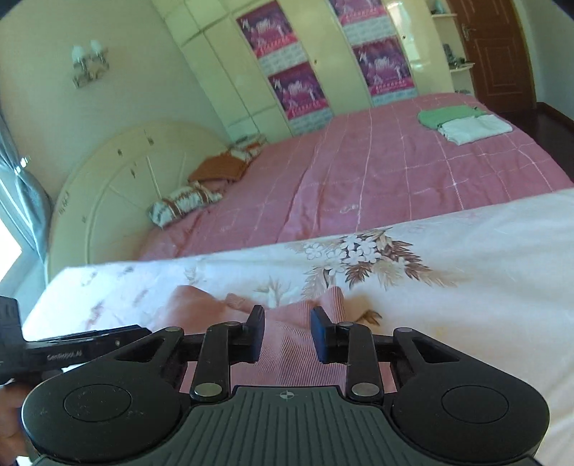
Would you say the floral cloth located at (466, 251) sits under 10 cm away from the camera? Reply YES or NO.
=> NO
